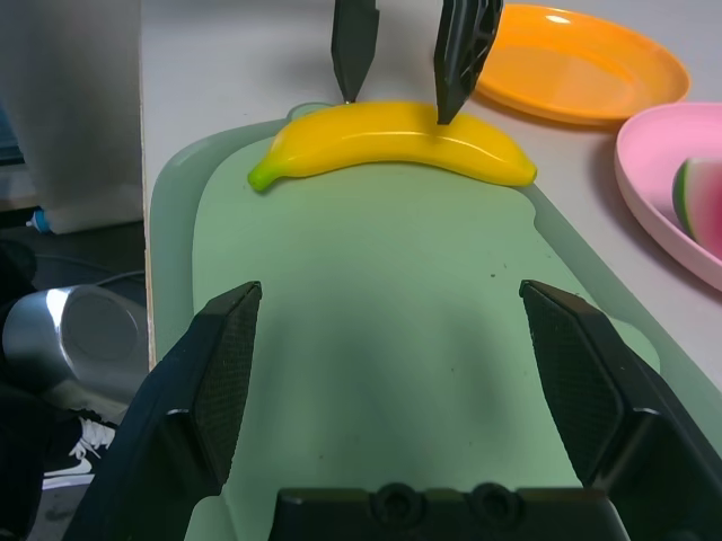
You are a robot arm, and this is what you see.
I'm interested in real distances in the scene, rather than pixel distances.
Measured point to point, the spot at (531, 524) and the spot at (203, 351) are 6.8 cm apart.
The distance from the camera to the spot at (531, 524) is 5.9 cm.
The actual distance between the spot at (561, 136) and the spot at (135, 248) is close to 119.0 cm.
